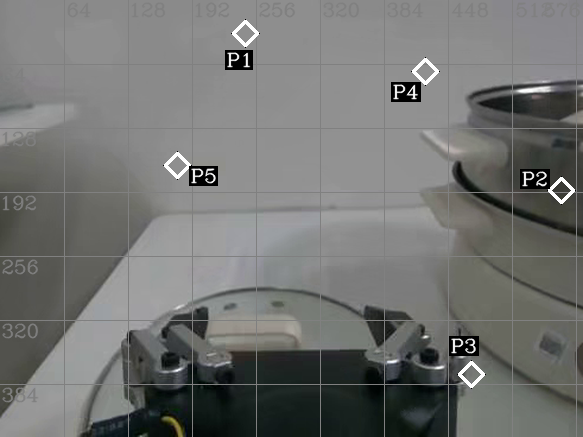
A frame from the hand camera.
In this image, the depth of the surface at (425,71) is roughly 23.9 inches.
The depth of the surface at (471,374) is 13.9 inches.
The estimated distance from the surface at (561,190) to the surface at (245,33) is 18.5 inches.
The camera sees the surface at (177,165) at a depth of 26.0 inches.
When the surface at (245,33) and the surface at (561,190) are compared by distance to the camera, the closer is the surface at (561,190).
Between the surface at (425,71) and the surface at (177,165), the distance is 16.7 inches.
